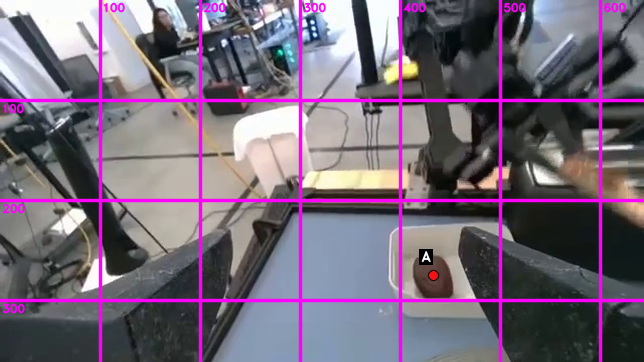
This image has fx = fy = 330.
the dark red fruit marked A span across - 58 mm
